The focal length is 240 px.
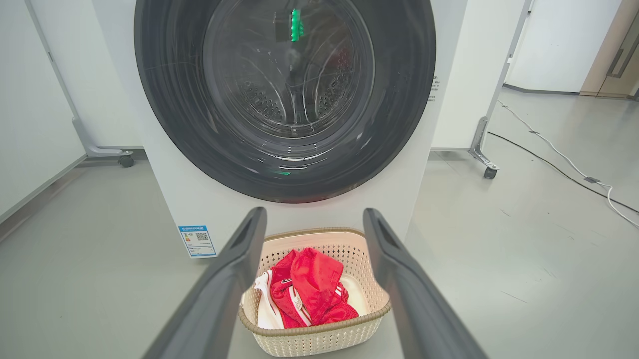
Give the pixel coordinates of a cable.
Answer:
(558,154)

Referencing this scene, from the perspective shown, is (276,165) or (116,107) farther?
(116,107)

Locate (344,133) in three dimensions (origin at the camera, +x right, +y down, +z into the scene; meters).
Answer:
(0.048, -0.118, 0.485)

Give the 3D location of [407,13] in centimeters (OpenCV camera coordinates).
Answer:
(12.5, -25.9, 34.1)

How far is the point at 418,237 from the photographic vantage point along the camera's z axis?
2.463 ft

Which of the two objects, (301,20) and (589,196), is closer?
(301,20)

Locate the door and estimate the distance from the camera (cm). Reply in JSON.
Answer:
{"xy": [164, 115], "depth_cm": 40.0}

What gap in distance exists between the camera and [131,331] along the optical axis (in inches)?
19.19

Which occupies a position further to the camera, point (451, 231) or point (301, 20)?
point (451, 231)

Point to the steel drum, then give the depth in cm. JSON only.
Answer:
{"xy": [289, 94], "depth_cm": 46.9}

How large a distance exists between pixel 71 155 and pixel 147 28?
94.6 cm

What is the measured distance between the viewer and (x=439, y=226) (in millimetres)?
799

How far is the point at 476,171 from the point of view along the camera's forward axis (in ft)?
3.685

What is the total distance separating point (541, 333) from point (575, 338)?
2.85 inches

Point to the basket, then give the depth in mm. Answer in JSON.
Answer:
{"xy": [320, 339], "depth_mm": 388}

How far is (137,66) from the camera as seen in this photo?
0.378m

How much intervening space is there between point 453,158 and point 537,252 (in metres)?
0.636

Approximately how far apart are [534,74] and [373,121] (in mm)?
3298

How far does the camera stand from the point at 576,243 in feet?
2.415

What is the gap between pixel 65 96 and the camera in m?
0.884

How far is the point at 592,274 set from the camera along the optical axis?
63.3cm
